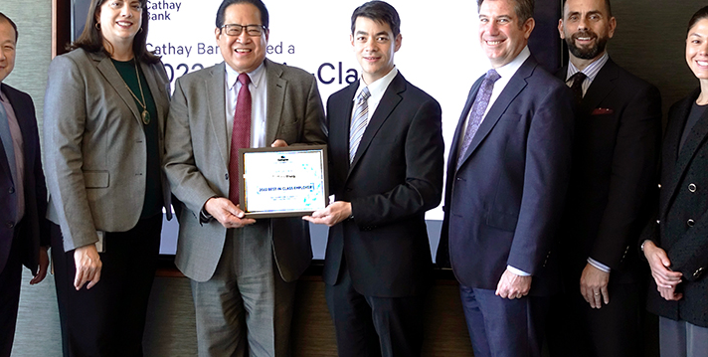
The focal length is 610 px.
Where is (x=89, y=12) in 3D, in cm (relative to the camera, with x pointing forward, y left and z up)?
(234, 103, 65)

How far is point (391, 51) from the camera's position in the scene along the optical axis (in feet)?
7.46

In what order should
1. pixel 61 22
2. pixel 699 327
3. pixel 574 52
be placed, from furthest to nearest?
1. pixel 61 22
2. pixel 574 52
3. pixel 699 327

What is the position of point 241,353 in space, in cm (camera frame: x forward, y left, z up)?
(247, 46, -71)

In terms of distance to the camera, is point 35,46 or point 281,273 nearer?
point 281,273

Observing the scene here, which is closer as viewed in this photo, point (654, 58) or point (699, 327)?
point (699, 327)

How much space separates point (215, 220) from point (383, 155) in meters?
0.70

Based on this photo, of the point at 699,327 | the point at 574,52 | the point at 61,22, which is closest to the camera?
the point at 699,327

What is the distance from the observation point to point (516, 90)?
6.89ft

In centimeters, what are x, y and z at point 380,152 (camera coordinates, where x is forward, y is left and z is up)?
(222, -10, 10)

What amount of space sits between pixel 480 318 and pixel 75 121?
5.51 feet

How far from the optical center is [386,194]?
2202mm

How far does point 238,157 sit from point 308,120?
0.34 meters

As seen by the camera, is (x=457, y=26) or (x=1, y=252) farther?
(x=457, y=26)

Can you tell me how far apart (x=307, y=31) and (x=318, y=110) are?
0.64 m

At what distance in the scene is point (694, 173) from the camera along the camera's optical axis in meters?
2.07

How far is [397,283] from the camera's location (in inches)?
87.2

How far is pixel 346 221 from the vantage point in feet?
7.53

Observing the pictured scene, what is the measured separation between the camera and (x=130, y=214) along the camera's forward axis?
2.32 meters

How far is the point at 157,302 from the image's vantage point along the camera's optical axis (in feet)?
9.41

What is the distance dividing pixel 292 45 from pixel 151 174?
99 centimetres

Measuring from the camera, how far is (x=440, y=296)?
2.77 m

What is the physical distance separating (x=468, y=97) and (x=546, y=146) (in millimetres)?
449
